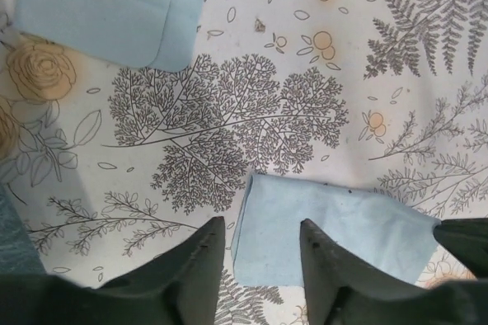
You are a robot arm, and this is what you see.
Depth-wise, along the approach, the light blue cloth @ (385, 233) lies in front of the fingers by 38 mm.
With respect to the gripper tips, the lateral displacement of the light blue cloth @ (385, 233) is 86 mm to the right.
